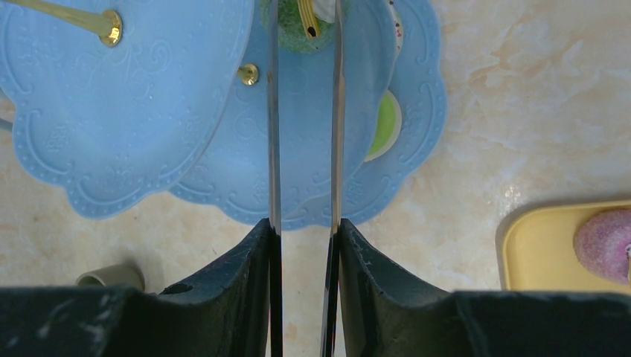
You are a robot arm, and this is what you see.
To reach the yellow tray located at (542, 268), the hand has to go right.
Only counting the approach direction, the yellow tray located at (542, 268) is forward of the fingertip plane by 3 cm.
